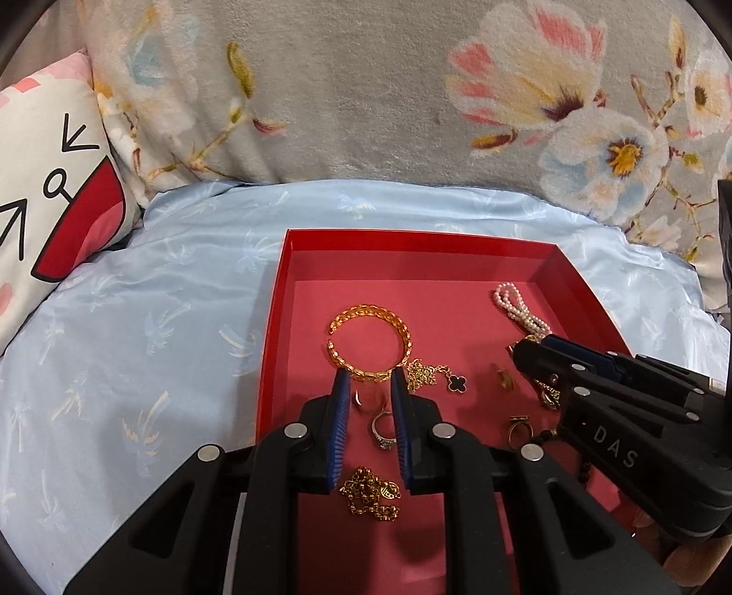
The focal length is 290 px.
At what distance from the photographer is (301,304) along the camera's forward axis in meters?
0.214

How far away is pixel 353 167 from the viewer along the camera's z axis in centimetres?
32.5

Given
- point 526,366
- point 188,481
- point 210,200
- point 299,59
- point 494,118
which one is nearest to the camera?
point 188,481

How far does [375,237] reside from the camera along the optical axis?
0.698 feet

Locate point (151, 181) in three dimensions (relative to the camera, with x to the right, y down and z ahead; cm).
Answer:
(-31.2, -17.0, 31.1)

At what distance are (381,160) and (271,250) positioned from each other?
0.577 feet

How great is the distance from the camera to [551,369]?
4.52 inches

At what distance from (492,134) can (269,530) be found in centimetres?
36.3

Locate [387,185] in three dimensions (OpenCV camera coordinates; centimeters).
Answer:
(2.4, -12.5, 30.6)

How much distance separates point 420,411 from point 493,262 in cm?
19.0

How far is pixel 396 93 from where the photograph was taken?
0.808ft

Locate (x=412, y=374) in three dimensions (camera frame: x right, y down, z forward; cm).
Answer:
(3.0, 5.0, 18.1)

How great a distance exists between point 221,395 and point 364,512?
0.359 feet

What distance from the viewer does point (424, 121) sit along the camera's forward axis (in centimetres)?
27.0

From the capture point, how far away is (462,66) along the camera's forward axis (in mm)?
209

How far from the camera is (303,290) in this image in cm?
22.4

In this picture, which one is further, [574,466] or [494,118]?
[494,118]

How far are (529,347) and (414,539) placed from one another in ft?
0.396

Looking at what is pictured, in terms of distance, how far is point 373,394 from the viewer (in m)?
0.169

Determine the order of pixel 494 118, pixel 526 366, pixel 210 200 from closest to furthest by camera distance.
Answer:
pixel 526 366 < pixel 494 118 < pixel 210 200

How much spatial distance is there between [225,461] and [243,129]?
34.1 centimetres

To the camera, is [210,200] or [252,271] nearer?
[252,271]

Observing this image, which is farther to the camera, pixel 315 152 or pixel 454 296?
pixel 315 152
